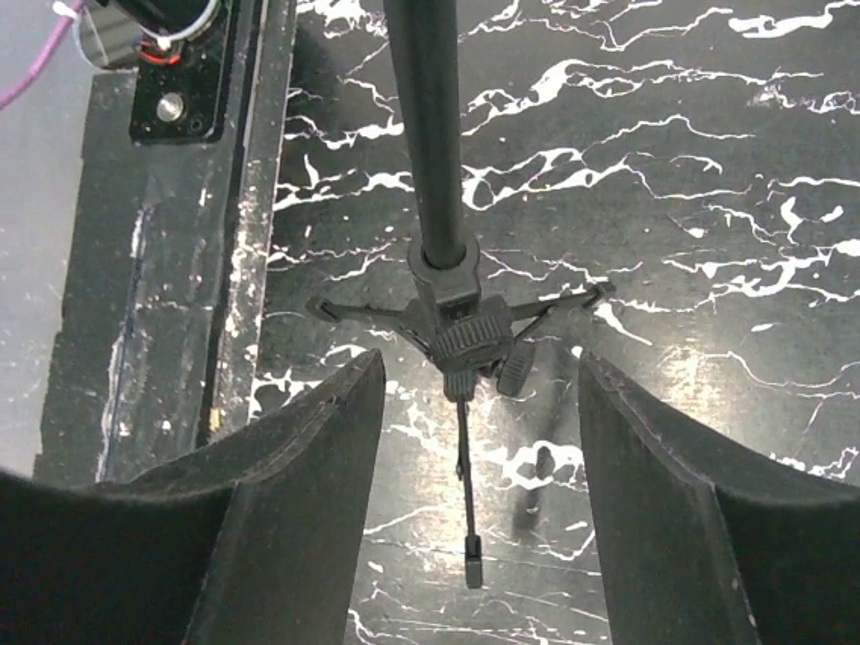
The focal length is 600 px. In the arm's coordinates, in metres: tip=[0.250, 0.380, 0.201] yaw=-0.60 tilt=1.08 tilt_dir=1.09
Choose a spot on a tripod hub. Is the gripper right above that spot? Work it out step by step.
Tripod hub: at (462, 327)
Spot straight below the gripper: (483, 367)
Gap right in the image ≈ -0.004 m
Gap up in the image ≈ 0.009 m
Image right, in the arm's axes = (cos(yaw), sin(yaw)) = (cos(-0.60), sin(-0.60)) = (0.825, -0.565)
Image up, in the arm's axes = (-sin(yaw), cos(yaw)) = (0.565, 0.825)
Move = gap right × image right + gap up × image up = -0.004 × (0.825, -0.565) + 0.009 × (0.565, 0.825) = (0.002, 0.010) m
Target = tip + move = (0.250, 0.380) + (0.002, 0.010) = (0.252, 0.390) m
Length of the move = √(0.002² + 0.010²) = 0.010 m
Lined up (within 0.02 m)? 0.010 < 0.02, so yes
